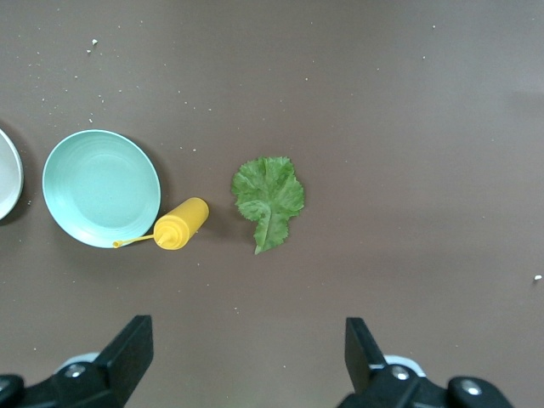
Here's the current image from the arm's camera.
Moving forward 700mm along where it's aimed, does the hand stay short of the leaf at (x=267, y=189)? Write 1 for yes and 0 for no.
0

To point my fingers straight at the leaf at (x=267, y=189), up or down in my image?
up

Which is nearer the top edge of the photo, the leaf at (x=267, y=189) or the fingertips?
the leaf at (x=267, y=189)

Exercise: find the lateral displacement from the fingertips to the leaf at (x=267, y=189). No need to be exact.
3mm to the right

